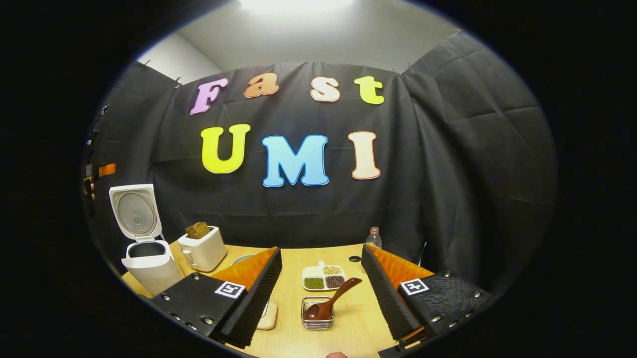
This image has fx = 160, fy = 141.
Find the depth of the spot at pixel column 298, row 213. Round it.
0.81 m.
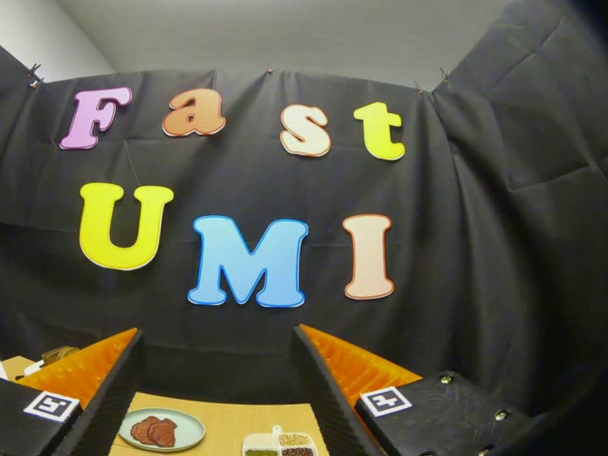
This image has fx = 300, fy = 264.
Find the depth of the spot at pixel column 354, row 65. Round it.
2.18 m.
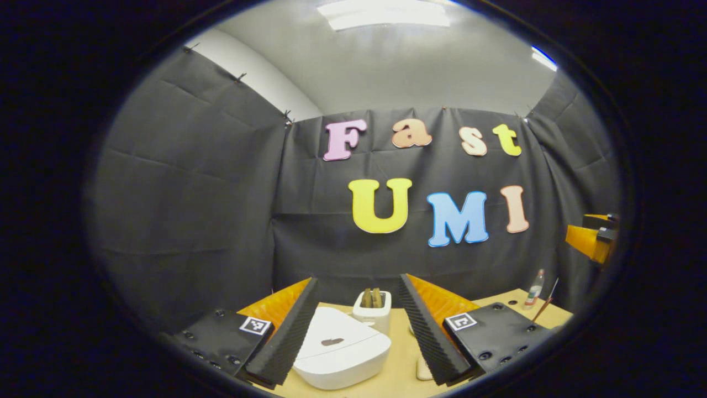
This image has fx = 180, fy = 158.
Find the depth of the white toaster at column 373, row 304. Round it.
0.56 m.
